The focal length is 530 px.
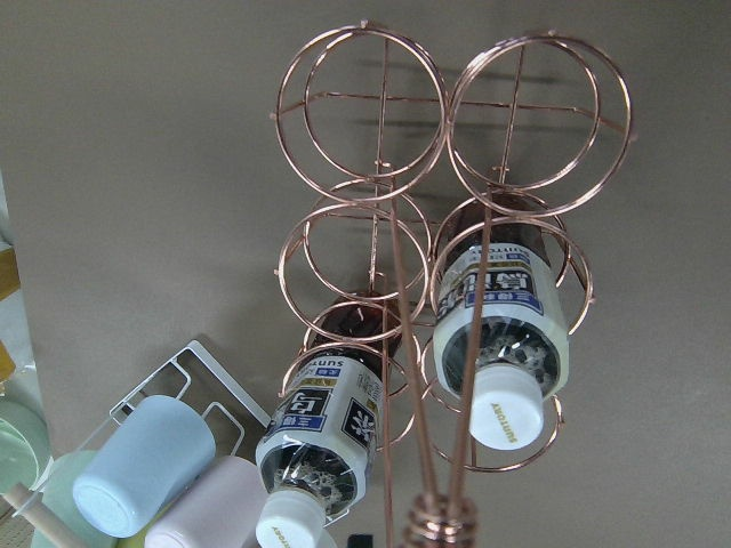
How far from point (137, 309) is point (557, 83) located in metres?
0.407

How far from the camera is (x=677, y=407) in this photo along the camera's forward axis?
1.428 ft

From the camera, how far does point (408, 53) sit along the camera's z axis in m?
0.381

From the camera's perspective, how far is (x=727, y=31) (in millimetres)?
342

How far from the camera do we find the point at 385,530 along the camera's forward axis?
1.759 feet

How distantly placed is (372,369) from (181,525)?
0.177m

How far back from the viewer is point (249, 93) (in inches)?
16.18

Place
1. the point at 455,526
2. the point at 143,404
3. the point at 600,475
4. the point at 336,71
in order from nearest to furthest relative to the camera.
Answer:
the point at 455,526 < the point at 336,71 < the point at 143,404 < the point at 600,475

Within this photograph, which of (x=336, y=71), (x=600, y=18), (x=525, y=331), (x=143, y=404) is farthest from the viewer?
(x=143, y=404)

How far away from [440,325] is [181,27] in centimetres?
30.5

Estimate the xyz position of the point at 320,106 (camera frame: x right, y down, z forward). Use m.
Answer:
(-0.035, -0.130, 0.405)

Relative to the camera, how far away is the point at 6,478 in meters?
0.688

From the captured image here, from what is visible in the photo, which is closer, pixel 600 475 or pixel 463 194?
pixel 463 194

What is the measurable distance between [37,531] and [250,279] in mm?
243

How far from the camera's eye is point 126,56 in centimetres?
41.9

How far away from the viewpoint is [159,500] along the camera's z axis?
38.5 centimetres

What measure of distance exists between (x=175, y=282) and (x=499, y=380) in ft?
1.110

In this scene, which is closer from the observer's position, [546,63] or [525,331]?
[525,331]

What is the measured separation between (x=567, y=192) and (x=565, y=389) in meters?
0.168

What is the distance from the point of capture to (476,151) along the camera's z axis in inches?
15.59

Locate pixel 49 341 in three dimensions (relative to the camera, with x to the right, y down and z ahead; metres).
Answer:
(-0.317, 0.065, 0.531)

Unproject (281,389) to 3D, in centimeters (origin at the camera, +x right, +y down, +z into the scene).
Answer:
(-7.9, 10.6, 50.0)

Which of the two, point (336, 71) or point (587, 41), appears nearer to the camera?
point (587, 41)
